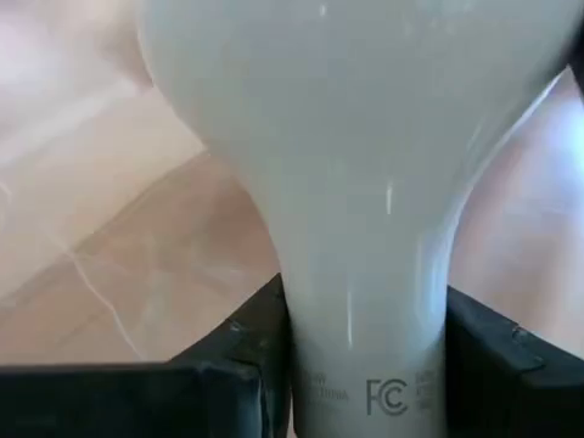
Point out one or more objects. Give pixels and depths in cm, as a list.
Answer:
- lightbulb (363, 158): 6.7 cm

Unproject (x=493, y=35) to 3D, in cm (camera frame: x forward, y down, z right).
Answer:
(5.9, -2.8, 3.1)

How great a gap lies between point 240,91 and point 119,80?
4.27 inches

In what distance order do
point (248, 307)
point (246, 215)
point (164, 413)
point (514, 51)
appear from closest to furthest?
point (164, 413) → point (514, 51) → point (248, 307) → point (246, 215)

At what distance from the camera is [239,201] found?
0.14 m

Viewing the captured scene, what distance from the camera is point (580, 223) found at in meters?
0.16

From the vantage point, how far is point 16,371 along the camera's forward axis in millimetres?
38

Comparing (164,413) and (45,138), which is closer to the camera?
(164,413)

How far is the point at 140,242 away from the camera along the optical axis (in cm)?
12.3

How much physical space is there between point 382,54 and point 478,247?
106mm

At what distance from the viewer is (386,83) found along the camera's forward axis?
0.203 ft

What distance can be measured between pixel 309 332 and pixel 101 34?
6.09 inches

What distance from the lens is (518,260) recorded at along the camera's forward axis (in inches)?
5.63

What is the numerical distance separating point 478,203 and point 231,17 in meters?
0.12

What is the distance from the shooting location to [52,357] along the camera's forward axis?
0.10 metres

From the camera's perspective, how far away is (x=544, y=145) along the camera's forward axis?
0.17 metres

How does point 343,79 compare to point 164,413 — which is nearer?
point 164,413

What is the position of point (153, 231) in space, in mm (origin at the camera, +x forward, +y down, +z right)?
(126, 4, -43)
